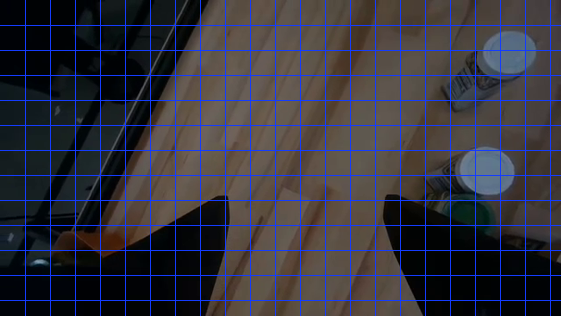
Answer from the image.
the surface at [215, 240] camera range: 0.089 metres
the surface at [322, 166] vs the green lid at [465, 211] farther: the surface at [322, 166]
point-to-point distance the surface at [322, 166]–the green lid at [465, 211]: 0.183 metres
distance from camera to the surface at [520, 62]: 0.264 metres
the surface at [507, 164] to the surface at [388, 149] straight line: 0.143 metres
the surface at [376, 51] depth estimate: 0.407 metres
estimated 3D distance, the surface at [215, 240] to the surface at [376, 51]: 0.398 metres
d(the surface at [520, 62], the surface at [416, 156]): 0.147 metres
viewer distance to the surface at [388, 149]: 0.382 metres
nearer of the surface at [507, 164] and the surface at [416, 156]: the surface at [507, 164]
